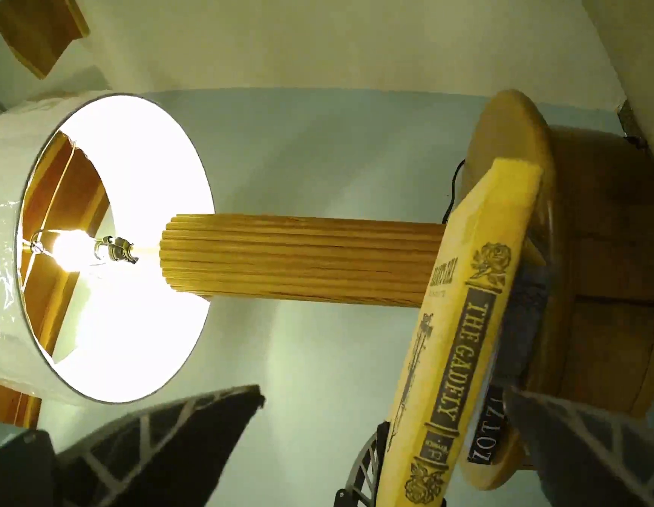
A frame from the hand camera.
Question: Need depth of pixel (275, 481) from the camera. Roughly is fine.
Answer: Approximately 0.70 m.

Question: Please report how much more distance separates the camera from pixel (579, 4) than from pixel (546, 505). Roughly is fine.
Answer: Approximately 0.23 m.

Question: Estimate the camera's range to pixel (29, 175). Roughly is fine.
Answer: Approximately 0.37 m.

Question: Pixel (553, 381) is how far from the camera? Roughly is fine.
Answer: Approximately 0.23 m.

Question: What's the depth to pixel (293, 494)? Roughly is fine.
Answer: Approximately 0.68 m.

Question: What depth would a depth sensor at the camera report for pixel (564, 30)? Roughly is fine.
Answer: Approximately 0.90 m.

